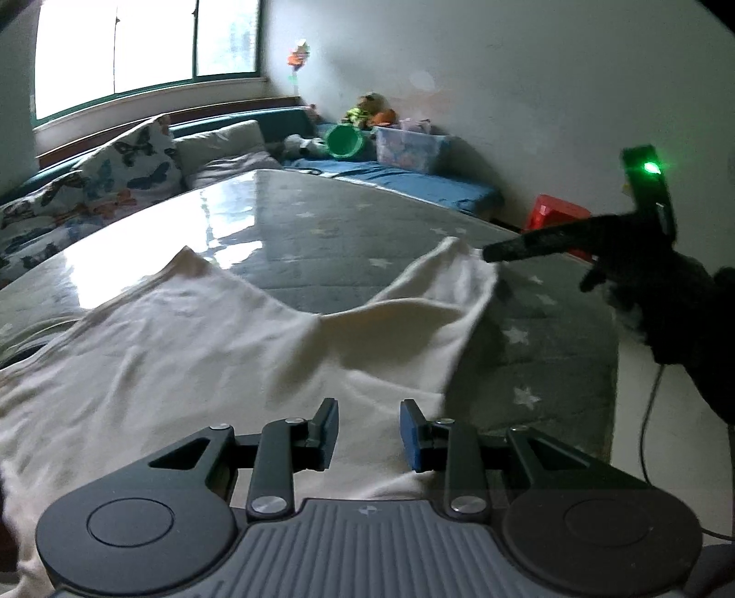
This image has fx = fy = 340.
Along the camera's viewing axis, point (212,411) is 0.19 meters out.
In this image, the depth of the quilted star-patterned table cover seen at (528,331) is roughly 0.28 meters.
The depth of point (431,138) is 1.71 meters.
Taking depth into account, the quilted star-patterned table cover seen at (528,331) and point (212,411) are 0.26 meters apart.
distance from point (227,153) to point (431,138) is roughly 1.18 meters
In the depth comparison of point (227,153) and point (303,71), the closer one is point (227,153).
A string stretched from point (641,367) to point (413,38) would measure 2.29 meters.
